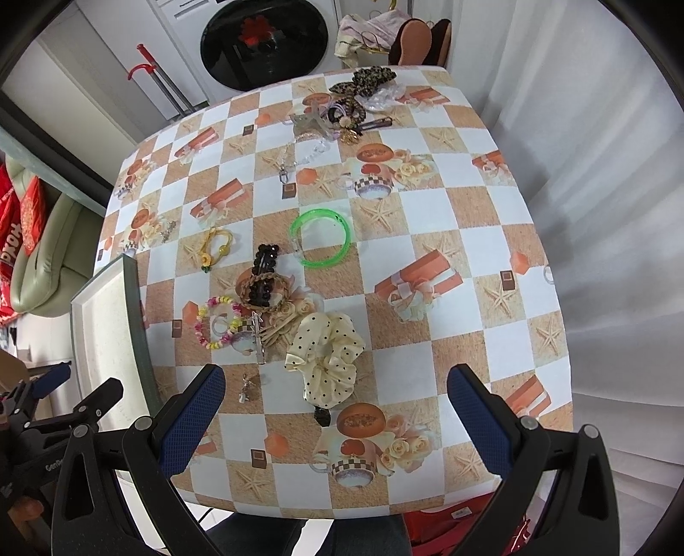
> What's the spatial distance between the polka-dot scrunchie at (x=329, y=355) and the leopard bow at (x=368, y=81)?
41.9 cm
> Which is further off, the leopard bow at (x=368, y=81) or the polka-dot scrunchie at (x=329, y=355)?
the leopard bow
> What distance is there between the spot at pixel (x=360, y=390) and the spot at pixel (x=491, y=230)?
25.7 cm
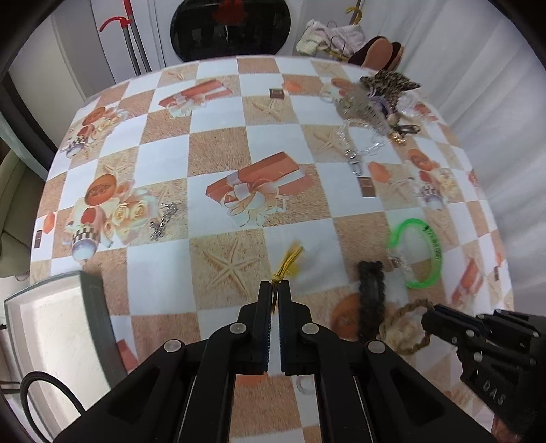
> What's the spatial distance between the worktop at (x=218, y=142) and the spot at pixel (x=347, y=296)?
20.2 cm
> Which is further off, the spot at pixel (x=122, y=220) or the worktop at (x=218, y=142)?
the worktop at (x=218, y=142)
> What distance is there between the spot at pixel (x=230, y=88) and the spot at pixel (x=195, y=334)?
30.1 cm
